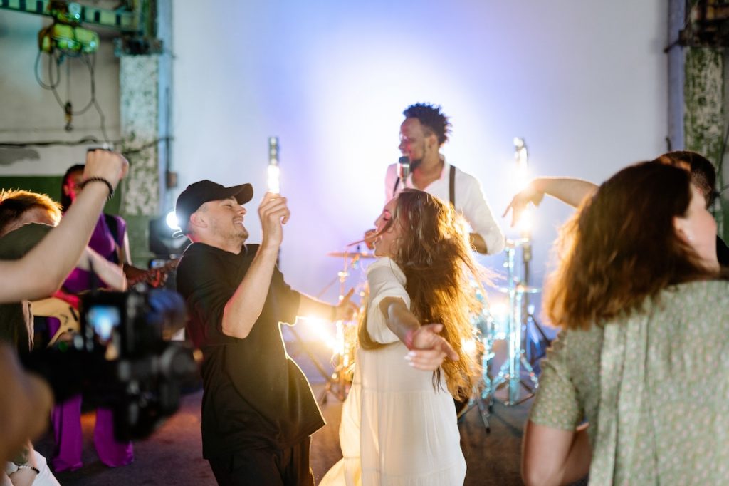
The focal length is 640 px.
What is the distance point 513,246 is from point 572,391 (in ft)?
13.0

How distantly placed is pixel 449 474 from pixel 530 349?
5.07 metres

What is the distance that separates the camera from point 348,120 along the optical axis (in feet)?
25.5

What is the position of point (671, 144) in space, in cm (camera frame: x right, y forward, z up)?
(357, 742, 115)

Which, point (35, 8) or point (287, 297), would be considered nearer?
point (287, 297)

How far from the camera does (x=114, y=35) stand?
7.93m

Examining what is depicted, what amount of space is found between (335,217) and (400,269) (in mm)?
5232

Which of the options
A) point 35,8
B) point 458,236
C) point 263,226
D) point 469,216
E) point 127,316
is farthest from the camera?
point 35,8

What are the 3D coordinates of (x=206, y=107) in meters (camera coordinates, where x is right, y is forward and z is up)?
(-1.95, 7.87, 1.67)

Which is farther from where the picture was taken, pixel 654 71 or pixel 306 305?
pixel 654 71

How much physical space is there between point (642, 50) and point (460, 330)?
6.34 meters

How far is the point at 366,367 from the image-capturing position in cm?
252

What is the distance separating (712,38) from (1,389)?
7.87 m

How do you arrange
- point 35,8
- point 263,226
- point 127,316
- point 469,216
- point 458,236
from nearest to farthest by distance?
1. point 127,316
2. point 263,226
3. point 458,236
4. point 469,216
5. point 35,8

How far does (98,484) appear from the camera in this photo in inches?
160

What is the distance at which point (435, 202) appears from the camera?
2.74m

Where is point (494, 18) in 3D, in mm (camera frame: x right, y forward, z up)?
(1563, 7680, 2703)

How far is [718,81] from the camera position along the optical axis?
712cm

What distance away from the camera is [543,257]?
7668mm

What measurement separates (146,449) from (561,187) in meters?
3.78

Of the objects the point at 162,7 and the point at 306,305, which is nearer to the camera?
the point at 306,305

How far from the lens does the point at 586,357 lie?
1.49 m

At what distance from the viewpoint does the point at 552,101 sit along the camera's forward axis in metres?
7.62
